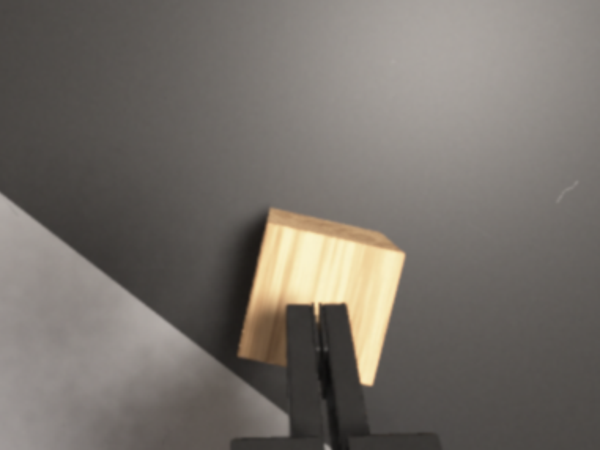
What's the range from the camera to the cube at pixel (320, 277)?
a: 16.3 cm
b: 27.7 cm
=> a
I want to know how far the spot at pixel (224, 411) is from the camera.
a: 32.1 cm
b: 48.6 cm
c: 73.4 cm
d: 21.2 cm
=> d
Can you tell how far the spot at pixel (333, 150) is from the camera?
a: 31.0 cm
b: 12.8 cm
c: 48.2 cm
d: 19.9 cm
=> d
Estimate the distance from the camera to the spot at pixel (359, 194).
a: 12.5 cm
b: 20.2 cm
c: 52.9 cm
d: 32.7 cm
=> b
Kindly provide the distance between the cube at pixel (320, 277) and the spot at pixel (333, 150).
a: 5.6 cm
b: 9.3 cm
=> a
